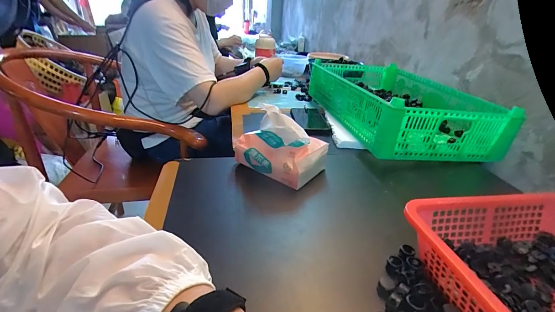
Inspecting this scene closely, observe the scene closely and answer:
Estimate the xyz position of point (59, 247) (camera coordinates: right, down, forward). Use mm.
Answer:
(-185, 77, 236)

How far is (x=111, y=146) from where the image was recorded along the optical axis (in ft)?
3.275

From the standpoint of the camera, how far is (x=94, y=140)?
1.056 meters

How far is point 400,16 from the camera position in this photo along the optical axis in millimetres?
975

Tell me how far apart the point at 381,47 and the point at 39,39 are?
187.4 cm

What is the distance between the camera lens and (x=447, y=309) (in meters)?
0.245

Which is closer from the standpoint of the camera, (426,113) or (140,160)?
(426,113)

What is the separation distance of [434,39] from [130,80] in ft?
3.026

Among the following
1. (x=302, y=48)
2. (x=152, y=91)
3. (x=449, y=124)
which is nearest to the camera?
(x=449, y=124)

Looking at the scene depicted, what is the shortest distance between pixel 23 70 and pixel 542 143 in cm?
144.0

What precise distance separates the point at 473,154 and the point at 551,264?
296mm

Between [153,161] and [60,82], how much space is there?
106.9 centimetres

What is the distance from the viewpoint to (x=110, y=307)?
0.647 feet

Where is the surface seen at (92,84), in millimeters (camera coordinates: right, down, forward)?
(-820, -317, 1236)

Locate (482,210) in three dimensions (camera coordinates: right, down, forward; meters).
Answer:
(0.230, 0.062, 0.312)

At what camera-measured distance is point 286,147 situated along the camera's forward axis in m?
0.439

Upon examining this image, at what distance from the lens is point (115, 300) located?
0.201m

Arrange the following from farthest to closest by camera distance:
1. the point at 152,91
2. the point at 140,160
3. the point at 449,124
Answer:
the point at 140,160
the point at 152,91
the point at 449,124

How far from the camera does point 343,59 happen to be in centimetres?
109.2

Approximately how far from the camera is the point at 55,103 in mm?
676

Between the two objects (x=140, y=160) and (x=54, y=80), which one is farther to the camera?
(x=54, y=80)

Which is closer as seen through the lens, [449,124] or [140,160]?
[449,124]

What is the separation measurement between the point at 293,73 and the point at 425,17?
0.527m
